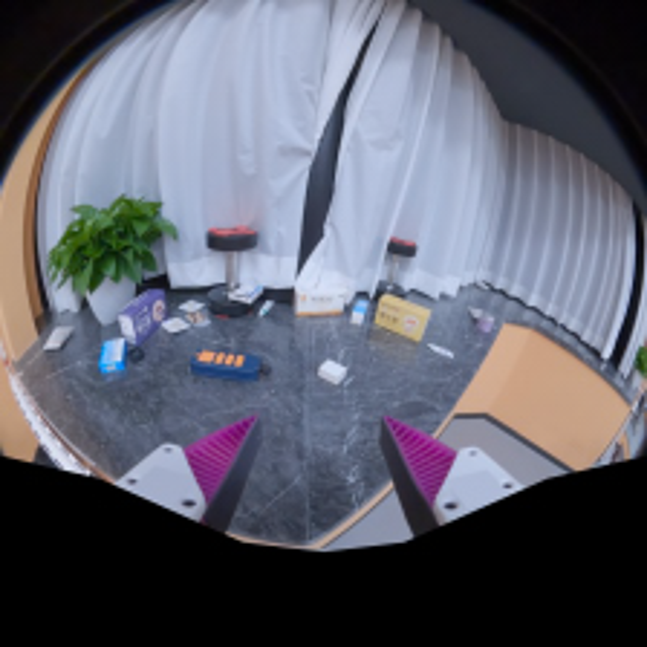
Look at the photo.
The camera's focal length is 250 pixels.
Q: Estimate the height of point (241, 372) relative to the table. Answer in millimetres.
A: 26 mm
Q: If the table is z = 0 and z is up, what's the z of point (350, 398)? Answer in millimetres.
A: 0 mm
